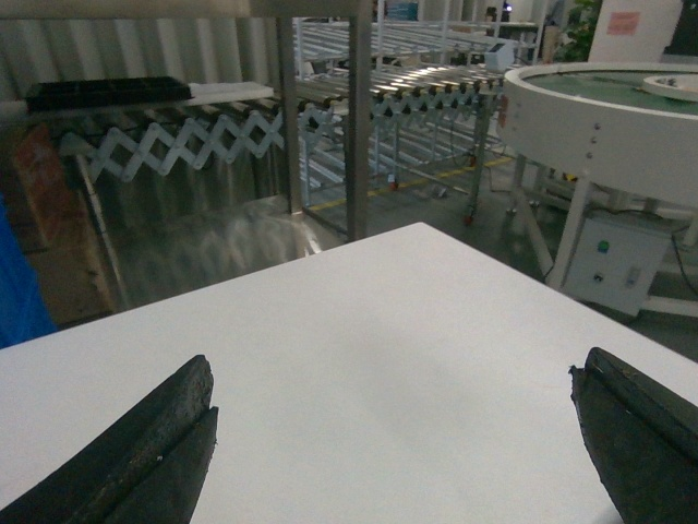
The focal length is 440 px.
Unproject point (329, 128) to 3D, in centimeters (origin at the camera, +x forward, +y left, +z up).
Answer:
(169.6, 11.2, 55.8)

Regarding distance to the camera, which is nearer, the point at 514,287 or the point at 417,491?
the point at 417,491

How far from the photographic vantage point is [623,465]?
0.088 meters

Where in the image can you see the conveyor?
[436, 82]

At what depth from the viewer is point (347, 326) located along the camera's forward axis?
0.521 meters

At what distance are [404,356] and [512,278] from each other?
229mm

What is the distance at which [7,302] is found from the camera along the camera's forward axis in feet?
2.029

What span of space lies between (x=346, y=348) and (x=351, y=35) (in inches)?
29.40

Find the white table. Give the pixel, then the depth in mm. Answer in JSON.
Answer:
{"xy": [382, 329], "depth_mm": 516}

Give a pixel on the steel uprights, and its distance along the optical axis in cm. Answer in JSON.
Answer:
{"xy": [359, 121], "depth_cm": 101.5}

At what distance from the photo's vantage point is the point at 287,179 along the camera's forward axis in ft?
4.615

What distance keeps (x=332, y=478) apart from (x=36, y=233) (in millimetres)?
818

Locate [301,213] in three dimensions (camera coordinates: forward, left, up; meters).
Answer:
(1.481, 0.193, 0.199)

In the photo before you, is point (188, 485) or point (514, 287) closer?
point (188, 485)

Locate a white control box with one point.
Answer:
(611, 263)

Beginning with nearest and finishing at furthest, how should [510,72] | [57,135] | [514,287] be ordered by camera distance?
[514,287] → [57,135] → [510,72]

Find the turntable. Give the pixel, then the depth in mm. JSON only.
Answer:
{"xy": [600, 115], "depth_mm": 1327}

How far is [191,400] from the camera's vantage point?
0.291 ft

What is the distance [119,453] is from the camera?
0.070m

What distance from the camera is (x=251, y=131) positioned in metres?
1.526

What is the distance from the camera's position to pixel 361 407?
411mm

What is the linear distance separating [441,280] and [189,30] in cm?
178.8
